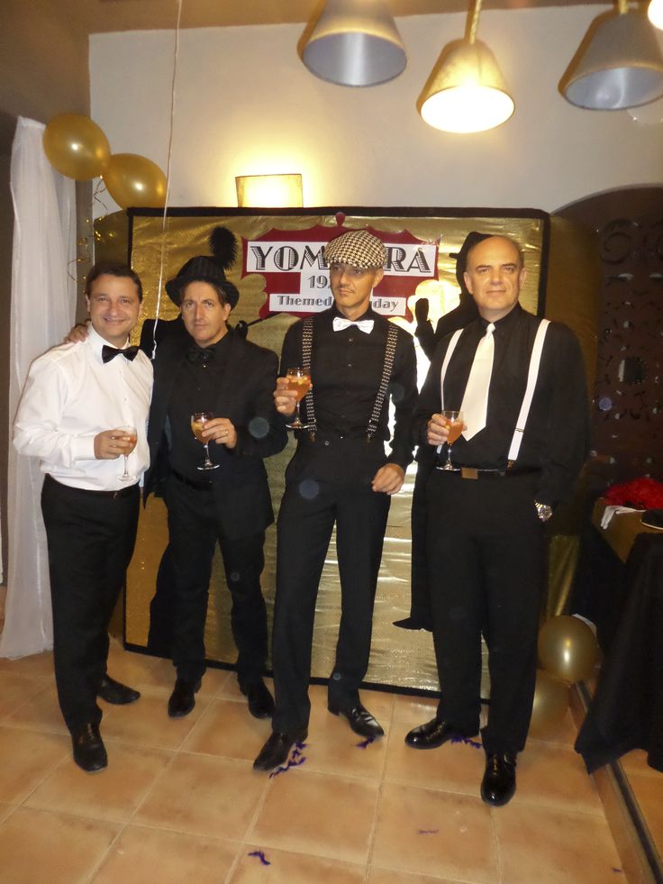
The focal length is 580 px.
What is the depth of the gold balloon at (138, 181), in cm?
308.2
